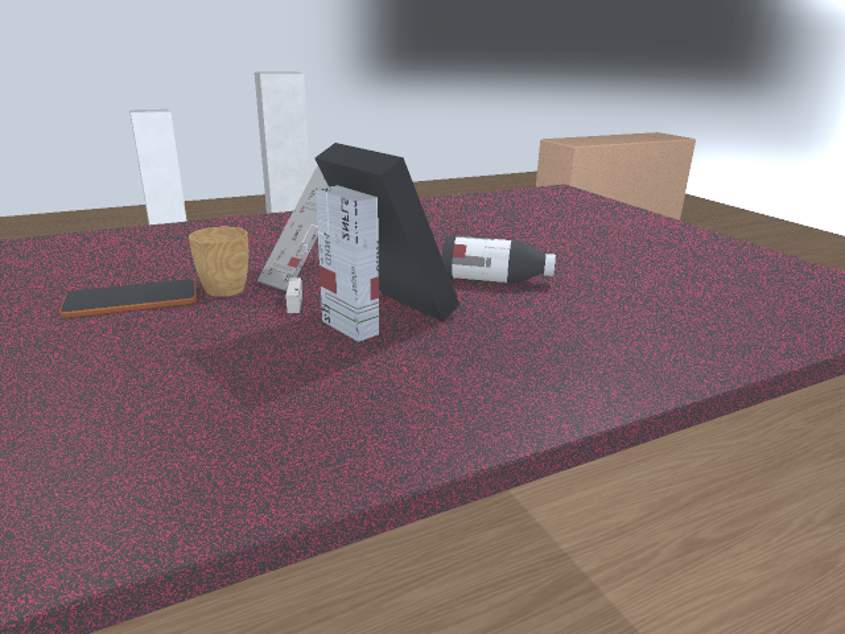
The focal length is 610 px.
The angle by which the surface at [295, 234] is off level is 48 deg.
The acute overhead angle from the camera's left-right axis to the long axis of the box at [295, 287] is 83 deg.
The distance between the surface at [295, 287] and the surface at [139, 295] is 8.0in.
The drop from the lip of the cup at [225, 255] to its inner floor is 2.8in.
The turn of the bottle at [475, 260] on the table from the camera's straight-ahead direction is 79 deg.
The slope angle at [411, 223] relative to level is 89 deg.
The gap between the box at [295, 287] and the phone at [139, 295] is 4.6in.
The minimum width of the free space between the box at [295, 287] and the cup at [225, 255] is 2.4in.
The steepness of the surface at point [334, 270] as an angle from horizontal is 90 deg.
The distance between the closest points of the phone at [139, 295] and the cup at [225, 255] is 0.4in.
